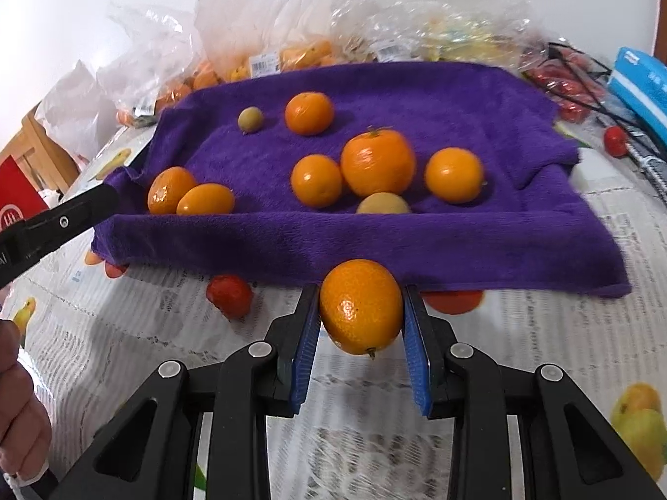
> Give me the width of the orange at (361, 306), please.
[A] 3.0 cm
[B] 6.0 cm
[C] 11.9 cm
[A] 3.0 cm
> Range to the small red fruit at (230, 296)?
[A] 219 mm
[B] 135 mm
[B] 135 mm
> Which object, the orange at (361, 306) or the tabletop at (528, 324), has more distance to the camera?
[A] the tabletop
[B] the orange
[A] the tabletop
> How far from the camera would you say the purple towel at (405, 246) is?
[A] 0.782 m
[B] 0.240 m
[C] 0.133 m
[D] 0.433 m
[C] 0.133 m
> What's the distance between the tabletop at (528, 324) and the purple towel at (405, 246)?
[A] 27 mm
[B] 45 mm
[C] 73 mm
[C] 73 mm
